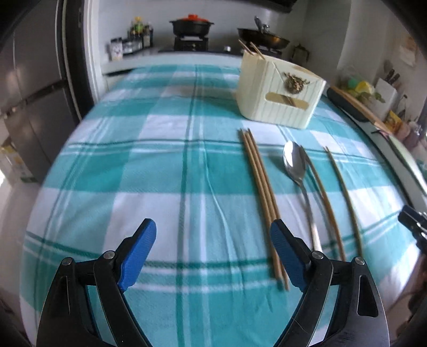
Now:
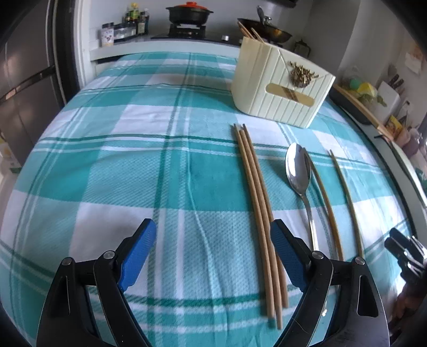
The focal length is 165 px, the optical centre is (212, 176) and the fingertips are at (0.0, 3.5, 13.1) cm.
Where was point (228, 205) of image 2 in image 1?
[239, 190]
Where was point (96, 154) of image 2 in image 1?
[127, 156]
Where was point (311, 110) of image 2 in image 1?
[306, 113]
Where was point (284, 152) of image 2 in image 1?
[283, 149]
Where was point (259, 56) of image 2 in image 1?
[257, 70]
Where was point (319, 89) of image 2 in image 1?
[312, 94]
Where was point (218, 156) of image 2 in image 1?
[228, 154]
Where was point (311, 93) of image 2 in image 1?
[304, 98]
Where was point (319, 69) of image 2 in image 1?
[310, 76]
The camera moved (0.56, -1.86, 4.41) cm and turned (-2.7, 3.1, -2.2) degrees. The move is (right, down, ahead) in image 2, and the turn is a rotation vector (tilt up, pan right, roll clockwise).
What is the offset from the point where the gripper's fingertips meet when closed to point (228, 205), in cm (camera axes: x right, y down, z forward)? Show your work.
Same point in image 1: (239, 190)
Lens distortion: small
Without the rotation = (239, 190) rotated by (2.7, -3.1, 2.2) degrees = (229, 183)
Parallax in y = 183 - 205 = -22 px
Pixels from centre = 183 - 176 = 7 px
Depth = (focal length × move down - pixels from centre × move ahead) / parallax = (165 × (-1.86) - 7 × 4.41) / (-22) = (-306.9 - 30.87) / (-22) = -337.77 / (-22) = 15.4 cm
Right of the camera = (x - centre x) × depth / focal length = (228 - 212) × 15.4 / 165 = 1.5 cm
Down from the camera = (y - centre y) × depth / focal length = (205 - 176) × 15.4 / 165 = 2.7 cm
From the fingertips = (right, down, depth) - fingertips = (1.5, 2.7, 15.4) - (0.0, 3.5, 13.1) = (1.5, -0.8, 2.3) cm
Between the fingers? no
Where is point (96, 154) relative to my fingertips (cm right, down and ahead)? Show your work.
Same point in image 1: (127, 156)
Lens distortion: too large to triangulate
Estimated depth ≈ 15.8 cm
Right of the camera ≈ -13.5 cm
Down from the camera ≈ -2.6 cm
From the fingertips = (right, down, depth) - fingertips = (-13.5, -2.6, 15.8) - (0.0, 3.5, 13.1) = (-13.5, -6.1, 2.7) cm
Between the fingers? no
